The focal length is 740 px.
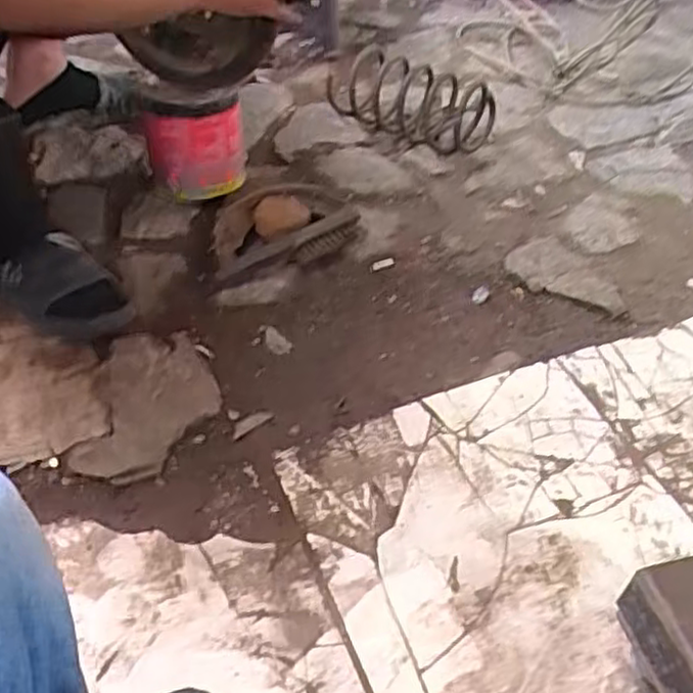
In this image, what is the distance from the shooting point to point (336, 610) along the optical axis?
713 millimetres

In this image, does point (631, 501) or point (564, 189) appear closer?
point (631, 501)

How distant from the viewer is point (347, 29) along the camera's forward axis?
1534mm

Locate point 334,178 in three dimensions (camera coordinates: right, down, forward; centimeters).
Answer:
(-1.8, -26.4, 115.9)

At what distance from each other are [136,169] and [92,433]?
23.19 inches

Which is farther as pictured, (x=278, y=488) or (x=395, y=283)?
(x=395, y=283)

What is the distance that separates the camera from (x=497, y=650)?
2.253 ft

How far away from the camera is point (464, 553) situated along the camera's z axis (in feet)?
2.485

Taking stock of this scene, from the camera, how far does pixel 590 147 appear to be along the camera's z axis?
1294 mm

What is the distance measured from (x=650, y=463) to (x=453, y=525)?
0.252 meters

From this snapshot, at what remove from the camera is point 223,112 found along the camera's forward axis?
105.9cm

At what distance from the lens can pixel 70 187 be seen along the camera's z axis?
1.198 m

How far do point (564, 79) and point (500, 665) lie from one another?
45.82 inches

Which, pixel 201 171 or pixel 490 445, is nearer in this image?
pixel 490 445

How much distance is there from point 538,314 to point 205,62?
58.9 cm

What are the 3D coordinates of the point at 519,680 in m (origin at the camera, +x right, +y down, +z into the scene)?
(0.159, 0.306, 0.666)

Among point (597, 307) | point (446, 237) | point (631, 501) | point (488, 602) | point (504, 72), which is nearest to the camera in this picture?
point (488, 602)

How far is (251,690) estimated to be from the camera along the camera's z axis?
0.659m

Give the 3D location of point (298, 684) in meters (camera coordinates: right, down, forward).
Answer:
(-0.043, 0.307, 0.663)

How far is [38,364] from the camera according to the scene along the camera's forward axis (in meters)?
0.899

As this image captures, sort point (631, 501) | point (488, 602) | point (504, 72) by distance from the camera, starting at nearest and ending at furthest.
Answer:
point (488, 602)
point (631, 501)
point (504, 72)

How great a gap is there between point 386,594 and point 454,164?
0.789m

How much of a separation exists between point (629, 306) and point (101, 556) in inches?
29.04
